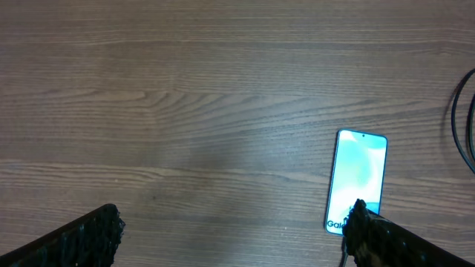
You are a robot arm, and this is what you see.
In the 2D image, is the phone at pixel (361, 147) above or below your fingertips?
above
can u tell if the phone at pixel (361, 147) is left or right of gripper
right
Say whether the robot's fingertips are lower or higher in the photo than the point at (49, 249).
higher
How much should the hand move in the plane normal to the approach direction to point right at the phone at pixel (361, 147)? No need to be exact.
19 cm right / 11 cm down
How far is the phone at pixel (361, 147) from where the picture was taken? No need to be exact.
37 cm
